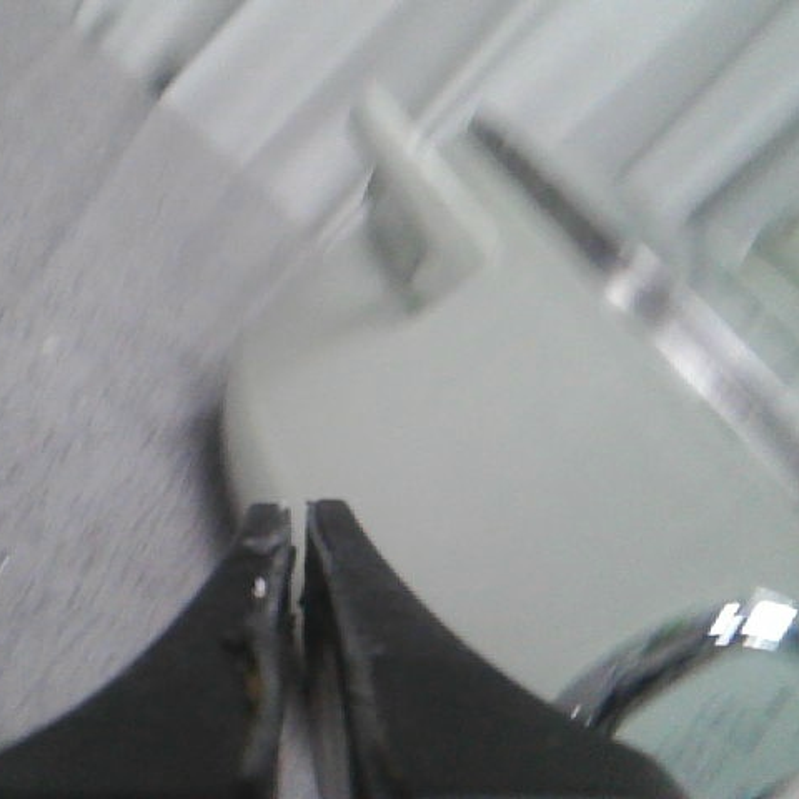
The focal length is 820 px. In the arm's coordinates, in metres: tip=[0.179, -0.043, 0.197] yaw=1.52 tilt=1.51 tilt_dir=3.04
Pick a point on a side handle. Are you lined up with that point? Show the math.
Side handle: at (421, 225)
Going straight down, the gripper lands: below the image
Gap right in the image ~ 0.008 m
Gap up in the image ~ 0.121 m
Image right, in the arm's axes = (cos(yaw), sin(yaw)) = (cos(1.52), sin(1.52)) = (0.051, 0.999)
Image up, in the arm's axes = (-sin(yaw), cos(yaw)) = (-0.999, 0.051)
Move = gap right * image right + gap up * image up = 0.008 * (0.051, 0.999) + 0.121 * (-0.999, 0.051) = (-0.120, 0.014) m
Goal = tip + move = (0.179, -0.043) + (-0.120, 0.014) = (0.059, -0.029) m
Length of the move = sqrt((-0.120)**2 + 0.014**2) = 0.121 m
Lined up (within 0.02 m)? 0.121 >= 0.02, so no
